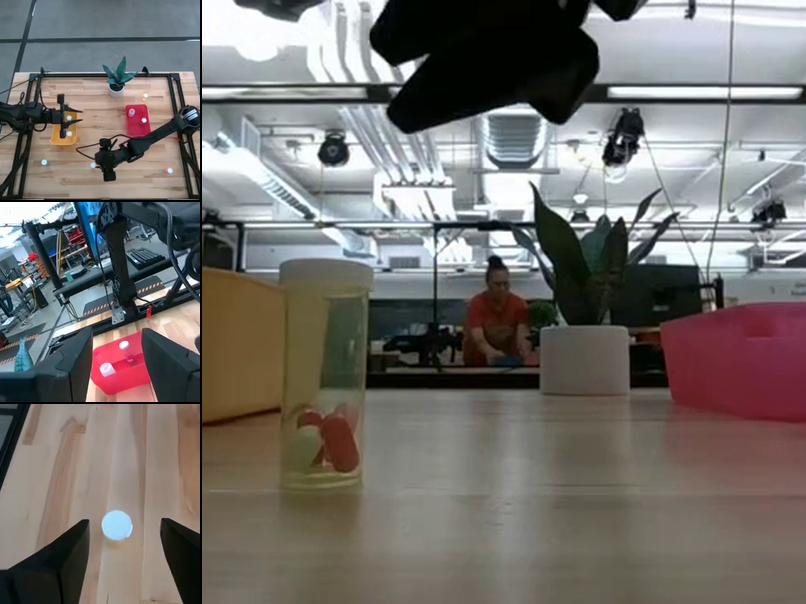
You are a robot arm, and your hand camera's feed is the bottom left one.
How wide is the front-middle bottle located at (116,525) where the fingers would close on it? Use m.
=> 0.027 metres.
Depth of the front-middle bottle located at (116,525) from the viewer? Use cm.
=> 16.7 centimetres.
